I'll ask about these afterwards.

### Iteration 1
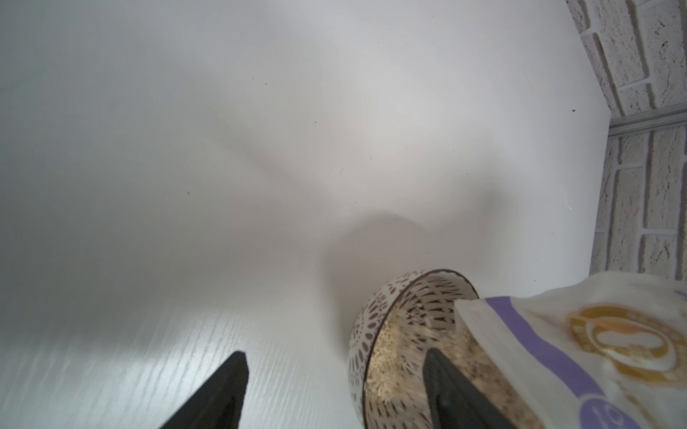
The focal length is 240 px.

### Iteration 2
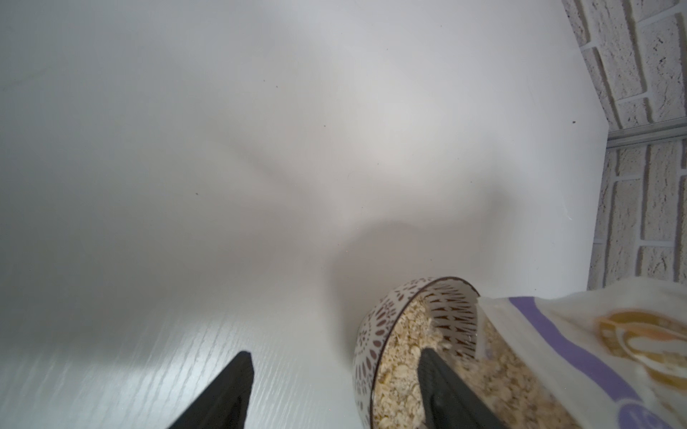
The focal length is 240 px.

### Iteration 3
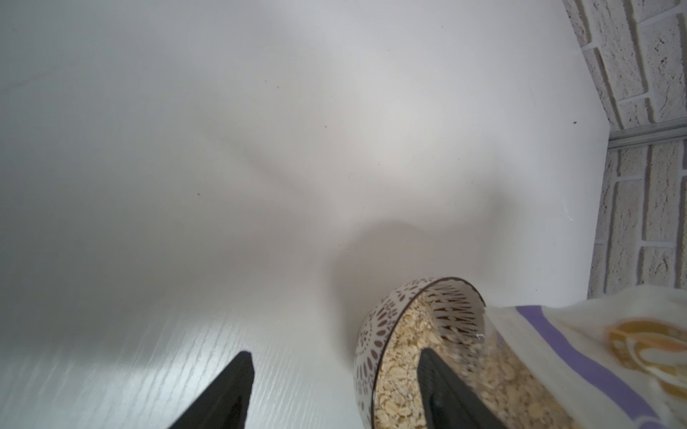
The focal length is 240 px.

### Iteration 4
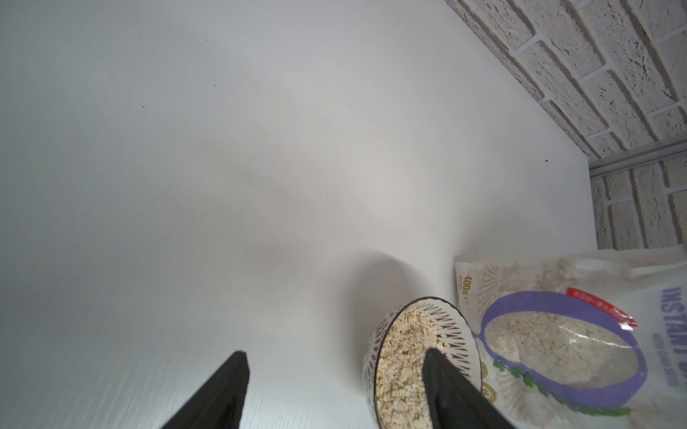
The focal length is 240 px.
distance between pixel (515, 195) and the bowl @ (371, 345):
14.4 inches.
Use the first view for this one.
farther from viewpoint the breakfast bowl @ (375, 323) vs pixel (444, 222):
Pixel (444, 222).
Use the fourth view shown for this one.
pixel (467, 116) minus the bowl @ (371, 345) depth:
7.6 inches.
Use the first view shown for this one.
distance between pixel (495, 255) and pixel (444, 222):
4.1 inches.
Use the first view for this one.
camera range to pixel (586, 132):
17.9 inches.
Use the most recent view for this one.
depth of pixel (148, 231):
6.4 inches.
